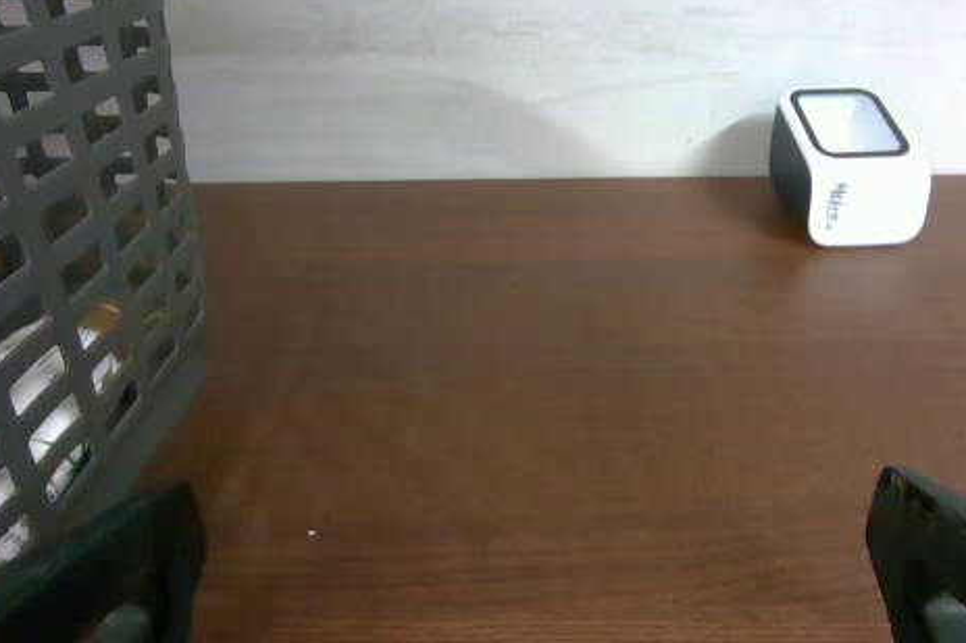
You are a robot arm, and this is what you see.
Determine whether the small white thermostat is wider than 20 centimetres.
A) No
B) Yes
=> A
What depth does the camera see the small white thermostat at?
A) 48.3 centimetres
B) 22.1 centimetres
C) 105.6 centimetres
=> A
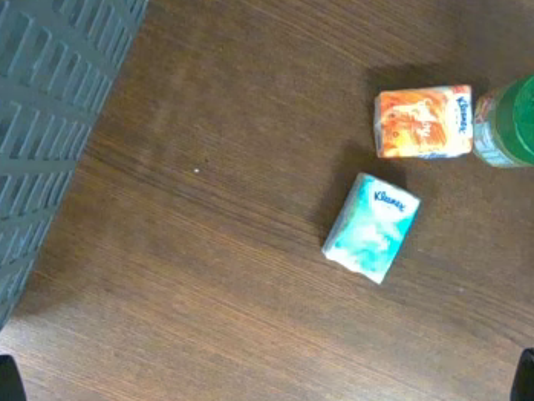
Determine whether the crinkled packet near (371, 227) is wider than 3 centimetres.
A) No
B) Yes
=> B
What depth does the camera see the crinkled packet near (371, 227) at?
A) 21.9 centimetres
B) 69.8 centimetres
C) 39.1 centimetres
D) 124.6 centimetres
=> C
